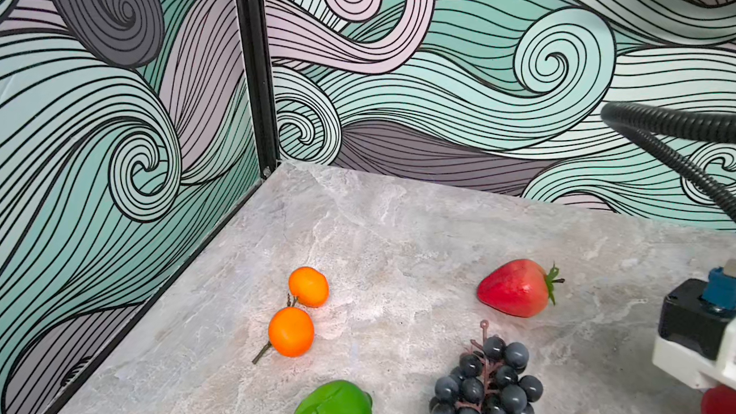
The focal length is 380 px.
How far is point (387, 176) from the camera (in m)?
0.643
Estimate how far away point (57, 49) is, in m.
0.320
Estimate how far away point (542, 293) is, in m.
0.398
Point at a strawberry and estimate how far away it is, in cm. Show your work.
Pixel: (517, 288)
Opposite edges: (512, 315), (527, 259)
Apparent span = √((527 − 512)² + (315 − 259)²) = 58 px
Real span ≈ 5.8 cm
Depth = focal length × real span / apparent span = 380 × 5.8 / 58 = 38.0 cm
